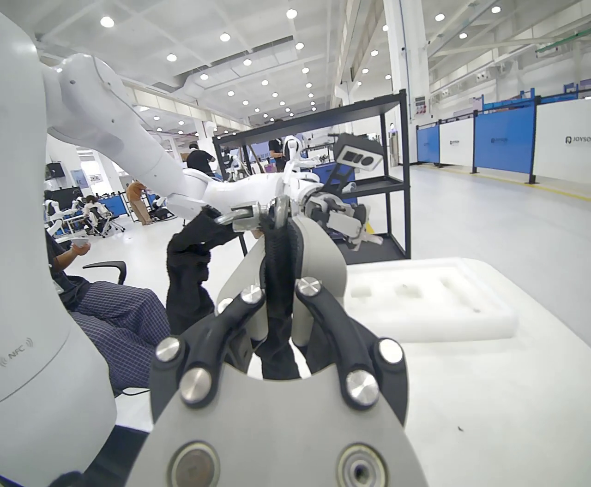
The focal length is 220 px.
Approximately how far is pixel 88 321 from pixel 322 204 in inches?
37.14

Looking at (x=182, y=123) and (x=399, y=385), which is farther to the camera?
(x=182, y=123)

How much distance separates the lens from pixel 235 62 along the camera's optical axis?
587.5cm

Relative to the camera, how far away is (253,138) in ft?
3.64

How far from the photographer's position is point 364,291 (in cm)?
46.8

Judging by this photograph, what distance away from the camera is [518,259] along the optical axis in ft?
4.59

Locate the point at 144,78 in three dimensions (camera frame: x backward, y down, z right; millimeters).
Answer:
(-5624, -4069, -3630)

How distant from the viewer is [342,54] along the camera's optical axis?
5.24 metres

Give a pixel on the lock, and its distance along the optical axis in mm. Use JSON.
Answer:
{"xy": [244, 216], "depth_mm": 125}

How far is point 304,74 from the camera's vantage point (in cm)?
601.9

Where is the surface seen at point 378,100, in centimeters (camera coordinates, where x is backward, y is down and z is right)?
(-81.3, -50.4, 36.0)

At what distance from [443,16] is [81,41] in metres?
7.23

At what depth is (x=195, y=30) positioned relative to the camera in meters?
4.40

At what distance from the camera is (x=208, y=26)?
439.9 cm

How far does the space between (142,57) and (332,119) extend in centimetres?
627.6

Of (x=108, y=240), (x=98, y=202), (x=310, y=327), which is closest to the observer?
(x=310, y=327)

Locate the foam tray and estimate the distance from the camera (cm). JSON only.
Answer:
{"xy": [434, 300], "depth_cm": 39.9}

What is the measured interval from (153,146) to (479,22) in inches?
278.09

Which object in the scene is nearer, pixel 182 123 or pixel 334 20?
pixel 334 20
